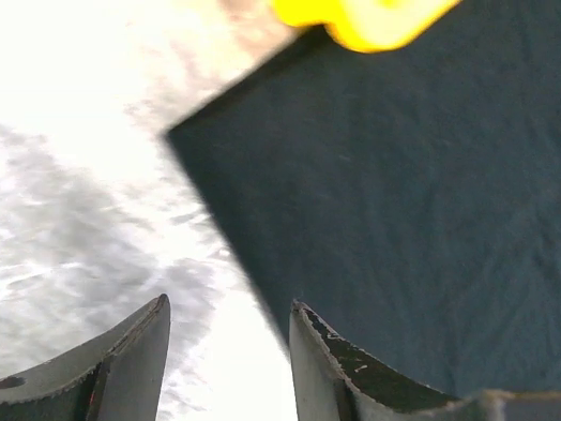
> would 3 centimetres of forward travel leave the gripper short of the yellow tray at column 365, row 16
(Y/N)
Y
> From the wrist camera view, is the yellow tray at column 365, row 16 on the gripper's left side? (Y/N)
N
